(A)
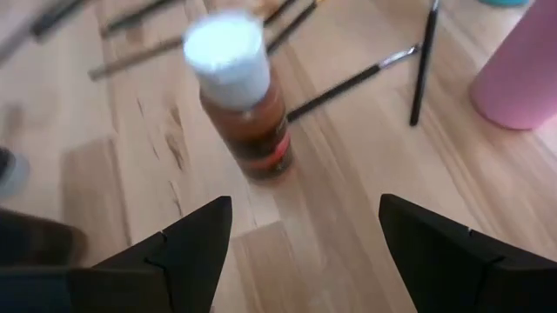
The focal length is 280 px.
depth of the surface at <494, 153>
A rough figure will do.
approx. 7 inches
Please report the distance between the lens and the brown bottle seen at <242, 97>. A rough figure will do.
approx. 4 inches
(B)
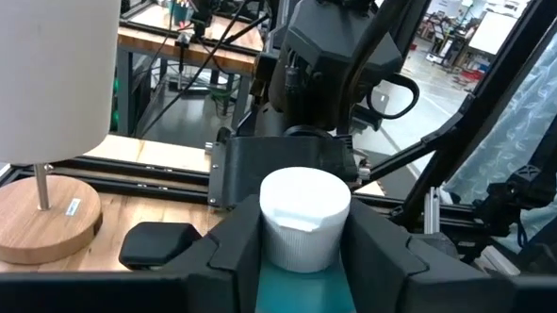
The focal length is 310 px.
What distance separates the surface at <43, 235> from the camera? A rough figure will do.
approx. 15 inches
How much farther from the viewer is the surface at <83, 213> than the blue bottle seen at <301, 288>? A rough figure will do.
approx. 13 inches
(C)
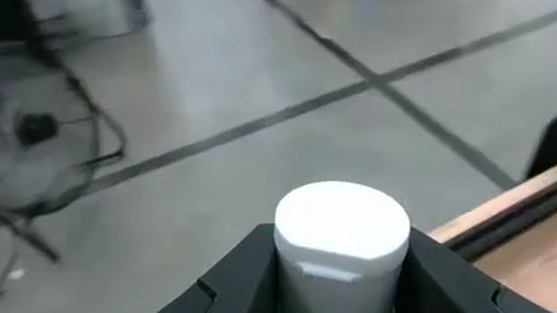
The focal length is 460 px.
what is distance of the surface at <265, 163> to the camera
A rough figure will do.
approx. 71 inches
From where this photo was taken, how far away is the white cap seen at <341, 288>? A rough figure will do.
approx. 3 inches
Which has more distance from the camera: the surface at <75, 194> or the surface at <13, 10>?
the surface at <13, 10>
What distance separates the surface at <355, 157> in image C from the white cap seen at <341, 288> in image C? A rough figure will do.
approx. 67 inches
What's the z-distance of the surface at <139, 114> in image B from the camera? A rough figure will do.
approx. 72 inches
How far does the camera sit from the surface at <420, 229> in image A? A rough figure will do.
approx. 3 inches
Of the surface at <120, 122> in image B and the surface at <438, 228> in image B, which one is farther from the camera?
the surface at <120, 122> in image B
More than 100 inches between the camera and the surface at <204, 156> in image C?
no
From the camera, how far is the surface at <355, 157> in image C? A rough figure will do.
approx. 70 inches
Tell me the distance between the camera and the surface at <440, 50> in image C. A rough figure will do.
approx. 91 inches
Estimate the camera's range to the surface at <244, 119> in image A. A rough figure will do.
approx. 4 inches
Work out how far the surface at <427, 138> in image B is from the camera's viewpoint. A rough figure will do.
approx. 22 inches
